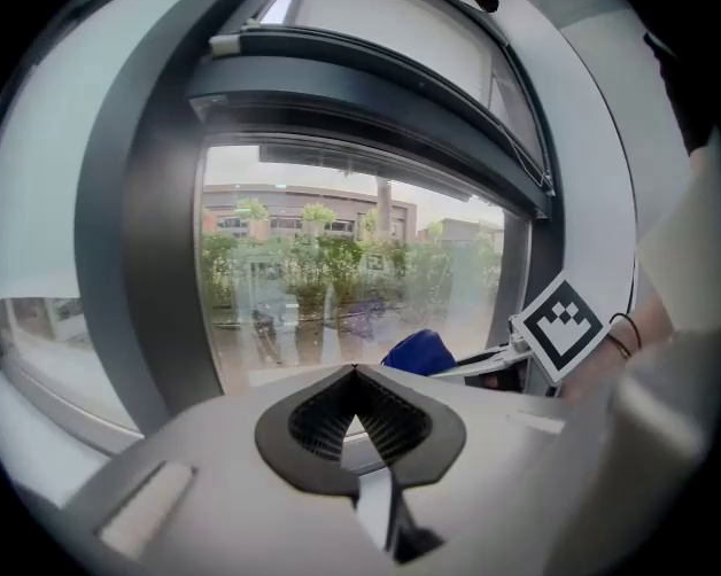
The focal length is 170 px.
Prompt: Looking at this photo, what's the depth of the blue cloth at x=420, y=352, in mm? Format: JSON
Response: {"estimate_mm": 199}

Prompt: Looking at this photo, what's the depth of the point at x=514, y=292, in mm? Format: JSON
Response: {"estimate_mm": 528}

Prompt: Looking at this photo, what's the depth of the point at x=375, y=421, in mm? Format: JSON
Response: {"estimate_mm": 84}

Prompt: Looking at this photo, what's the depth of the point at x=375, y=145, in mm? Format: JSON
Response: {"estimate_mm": 206}

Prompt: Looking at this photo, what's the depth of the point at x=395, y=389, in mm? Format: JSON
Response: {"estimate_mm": 75}

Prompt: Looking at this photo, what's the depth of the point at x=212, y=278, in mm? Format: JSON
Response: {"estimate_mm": 205}

